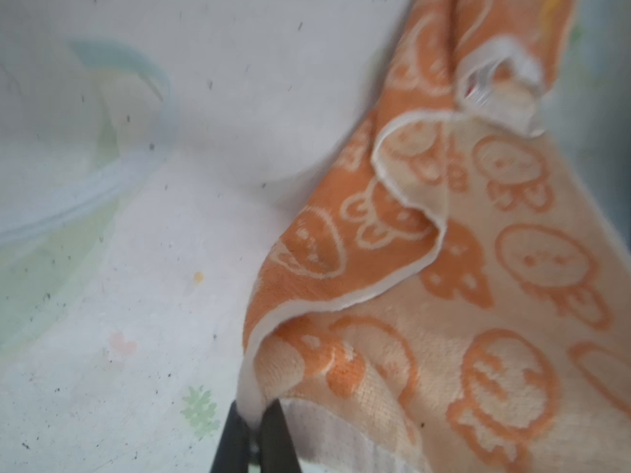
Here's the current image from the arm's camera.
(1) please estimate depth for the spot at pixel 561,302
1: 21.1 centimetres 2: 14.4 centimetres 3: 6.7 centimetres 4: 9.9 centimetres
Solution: 1: 21.1 centimetres
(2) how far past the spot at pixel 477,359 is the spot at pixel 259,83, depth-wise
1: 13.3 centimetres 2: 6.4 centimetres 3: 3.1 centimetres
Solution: 3: 3.1 centimetres
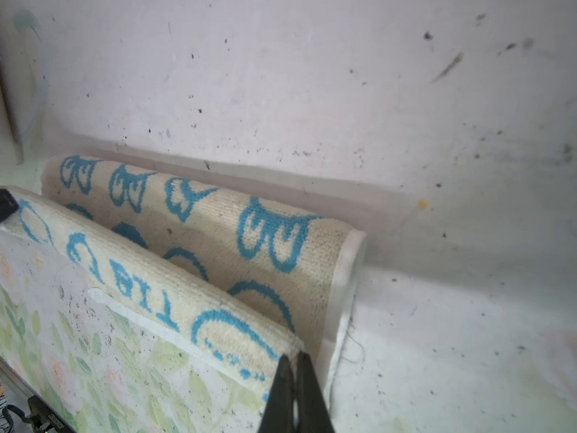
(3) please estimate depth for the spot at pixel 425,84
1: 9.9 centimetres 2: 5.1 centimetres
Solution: 1: 9.9 centimetres
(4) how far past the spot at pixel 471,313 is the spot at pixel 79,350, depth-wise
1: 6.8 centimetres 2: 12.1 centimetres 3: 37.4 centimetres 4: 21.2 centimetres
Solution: 4: 21.2 centimetres
